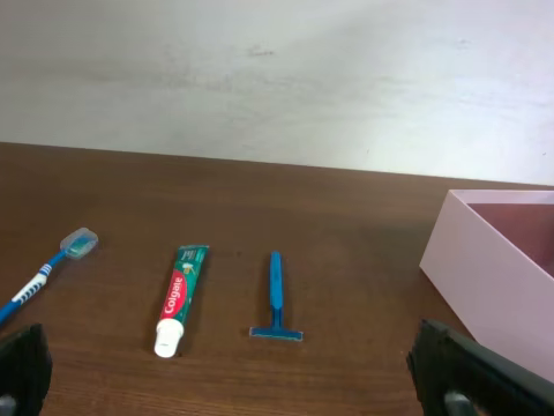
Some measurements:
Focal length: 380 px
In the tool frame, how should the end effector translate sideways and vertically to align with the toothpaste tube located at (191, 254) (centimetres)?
4.3 centimetres to the left and 13.5 centimetres down.
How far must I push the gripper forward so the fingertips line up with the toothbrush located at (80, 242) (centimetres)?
26.5 centimetres.
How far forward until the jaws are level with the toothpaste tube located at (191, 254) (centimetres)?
24.8 centimetres.
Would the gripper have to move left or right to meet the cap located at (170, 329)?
Left.
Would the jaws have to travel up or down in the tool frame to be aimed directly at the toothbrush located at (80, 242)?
Down.
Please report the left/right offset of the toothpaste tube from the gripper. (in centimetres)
4.3 centimetres to the left.
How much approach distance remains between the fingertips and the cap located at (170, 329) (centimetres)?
14.5 centimetres.
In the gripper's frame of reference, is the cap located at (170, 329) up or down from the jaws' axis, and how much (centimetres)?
13.7 centimetres down.
